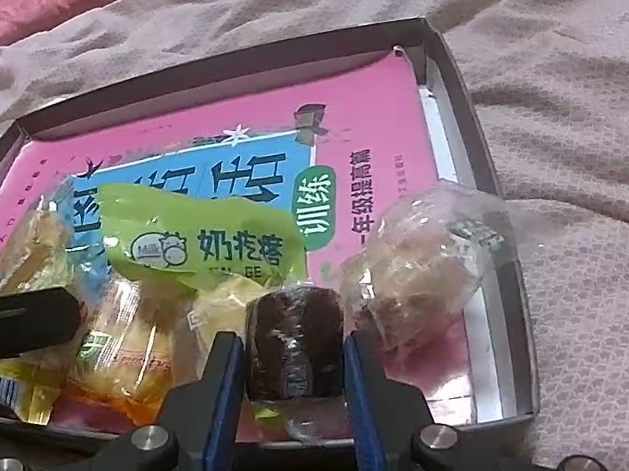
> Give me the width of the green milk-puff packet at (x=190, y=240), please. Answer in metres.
0.030 metres
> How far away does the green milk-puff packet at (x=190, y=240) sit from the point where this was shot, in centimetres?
15.2 centimetres
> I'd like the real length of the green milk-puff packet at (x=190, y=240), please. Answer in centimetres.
7.2 centimetres
